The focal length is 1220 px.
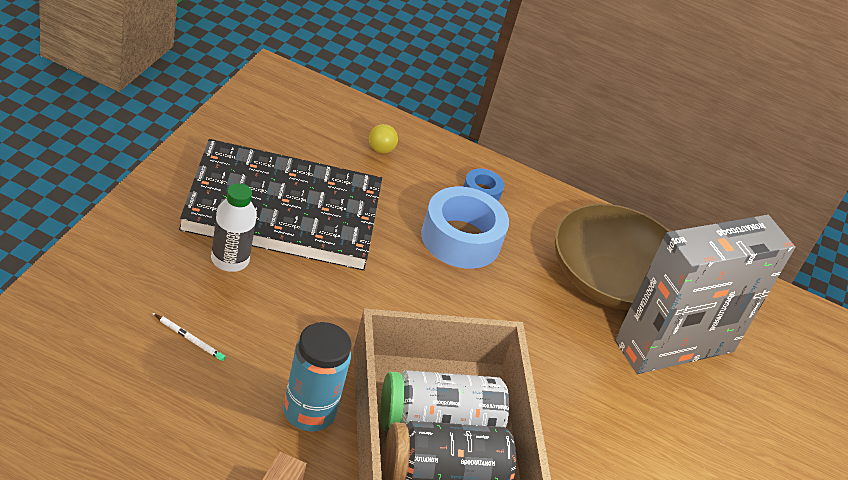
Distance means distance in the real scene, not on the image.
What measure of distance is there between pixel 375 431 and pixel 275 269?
33.3 cm

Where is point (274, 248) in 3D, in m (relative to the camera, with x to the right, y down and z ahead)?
(-0.198, 0.011, 1.613)

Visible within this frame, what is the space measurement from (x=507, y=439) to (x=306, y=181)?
0.517 metres

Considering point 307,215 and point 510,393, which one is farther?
point 307,215

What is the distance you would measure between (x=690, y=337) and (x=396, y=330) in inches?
15.31

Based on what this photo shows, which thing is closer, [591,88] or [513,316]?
[513,316]

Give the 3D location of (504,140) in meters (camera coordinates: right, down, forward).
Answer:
(0.186, -0.230, 2.825)

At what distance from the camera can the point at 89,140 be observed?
2.855 metres

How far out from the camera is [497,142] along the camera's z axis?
283.6 centimetres

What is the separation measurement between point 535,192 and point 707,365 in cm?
36.9

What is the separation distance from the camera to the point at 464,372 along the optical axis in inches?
60.15

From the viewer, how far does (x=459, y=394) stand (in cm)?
140.4

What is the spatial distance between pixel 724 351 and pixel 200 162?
0.758 metres

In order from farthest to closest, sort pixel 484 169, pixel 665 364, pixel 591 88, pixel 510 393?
pixel 591 88 > pixel 484 169 > pixel 665 364 > pixel 510 393

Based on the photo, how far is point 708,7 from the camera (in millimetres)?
2431

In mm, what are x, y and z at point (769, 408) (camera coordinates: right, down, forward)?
(453, 221, 1598)

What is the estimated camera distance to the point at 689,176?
268.0 cm

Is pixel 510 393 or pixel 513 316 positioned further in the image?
pixel 513 316

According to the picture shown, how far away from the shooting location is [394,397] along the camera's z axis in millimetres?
1389

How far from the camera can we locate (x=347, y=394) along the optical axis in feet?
4.815

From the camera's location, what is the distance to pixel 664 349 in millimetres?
1573

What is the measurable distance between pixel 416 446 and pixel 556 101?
1502mm

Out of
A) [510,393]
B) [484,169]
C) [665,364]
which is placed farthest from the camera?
[484,169]
